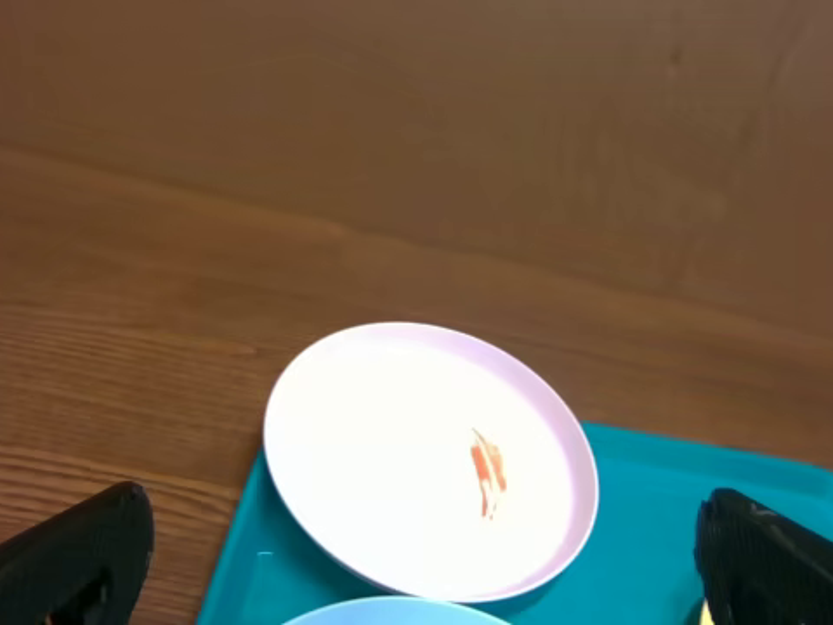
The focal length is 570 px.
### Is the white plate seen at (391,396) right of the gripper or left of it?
left

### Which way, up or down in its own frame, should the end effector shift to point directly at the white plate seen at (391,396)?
down

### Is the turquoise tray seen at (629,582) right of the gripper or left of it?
right

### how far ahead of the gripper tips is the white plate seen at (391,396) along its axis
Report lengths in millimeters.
221 mm

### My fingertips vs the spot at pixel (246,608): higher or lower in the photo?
higher

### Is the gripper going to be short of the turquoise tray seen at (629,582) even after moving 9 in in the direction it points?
no

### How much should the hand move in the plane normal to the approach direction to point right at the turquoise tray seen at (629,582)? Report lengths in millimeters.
106 mm to the right and 181 mm down

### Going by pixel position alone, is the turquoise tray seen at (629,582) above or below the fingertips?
below

